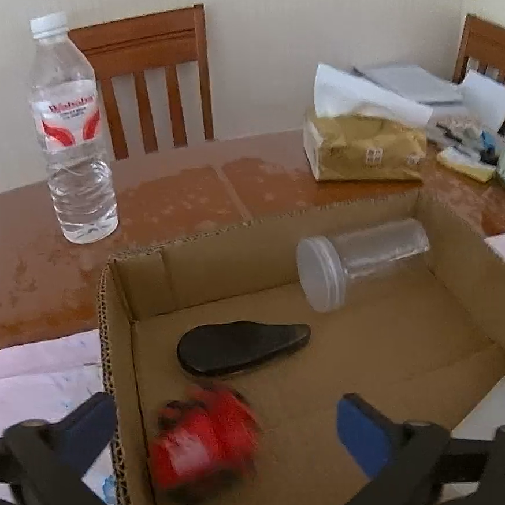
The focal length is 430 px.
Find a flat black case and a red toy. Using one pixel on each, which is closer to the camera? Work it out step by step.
Flat black case: pixel (244, 346), depth ≈ 26.8 cm
Red toy: pixel (204, 450), depth ≈ 20.0 cm
Comparison: 20.0 < 26.8
Closer to the camera: red toy
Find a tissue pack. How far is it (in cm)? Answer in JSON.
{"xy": [365, 147], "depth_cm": 42.6}
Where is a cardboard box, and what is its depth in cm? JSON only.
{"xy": [115, 372], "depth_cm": 21.1}
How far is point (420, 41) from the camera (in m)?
1.140
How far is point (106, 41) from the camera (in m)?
0.890
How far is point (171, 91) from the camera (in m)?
1.020
